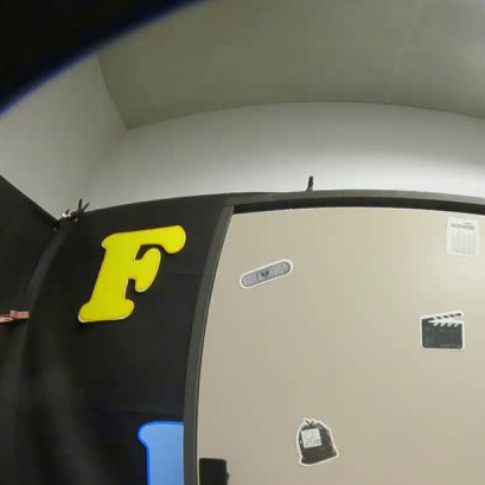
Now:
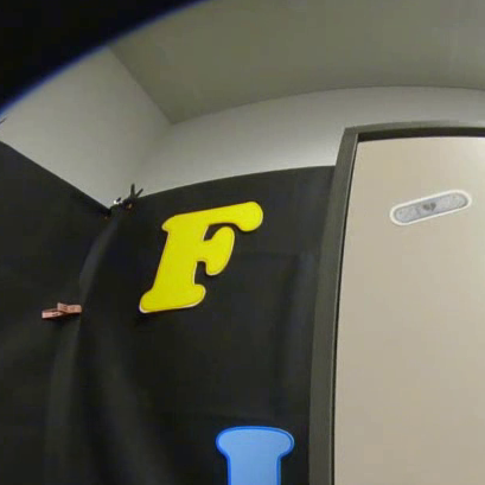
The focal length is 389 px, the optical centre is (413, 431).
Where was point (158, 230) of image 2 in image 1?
[98, 247]
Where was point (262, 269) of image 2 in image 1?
[181, 287]
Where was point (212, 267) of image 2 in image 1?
[140, 284]
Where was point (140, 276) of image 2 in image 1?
[80, 288]
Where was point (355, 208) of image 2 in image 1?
[220, 270]
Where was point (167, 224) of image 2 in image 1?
[106, 242]
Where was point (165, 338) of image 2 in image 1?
[99, 342]
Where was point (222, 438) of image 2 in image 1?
[142, 431]
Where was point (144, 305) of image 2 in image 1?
[82, 315]
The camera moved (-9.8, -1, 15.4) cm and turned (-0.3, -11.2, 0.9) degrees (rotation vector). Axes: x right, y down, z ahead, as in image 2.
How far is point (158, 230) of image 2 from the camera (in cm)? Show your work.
Match in image 1: (98, 247)
Lens distortion: too large to triangulate
Depth by eye ≈ 68.8 cm
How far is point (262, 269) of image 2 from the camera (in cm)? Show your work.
Match in image 1: (181, 287)
Lens distortion: too large to triangulate
Depth by eye ≈ 70.8 cm
